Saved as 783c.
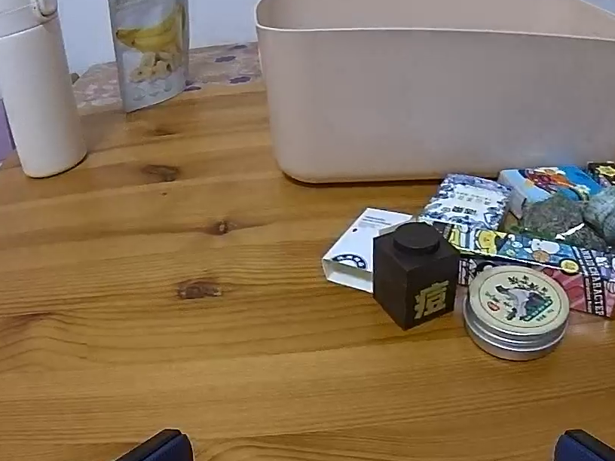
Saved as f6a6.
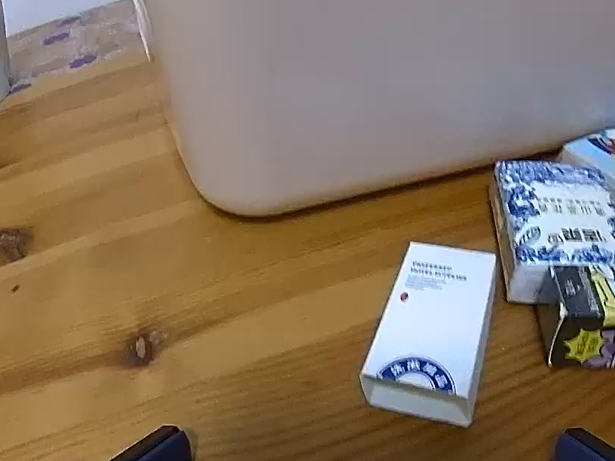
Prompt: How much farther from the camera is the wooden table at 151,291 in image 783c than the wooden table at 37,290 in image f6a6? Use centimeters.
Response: 11.3

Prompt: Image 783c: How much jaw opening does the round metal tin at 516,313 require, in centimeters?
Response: 5.2

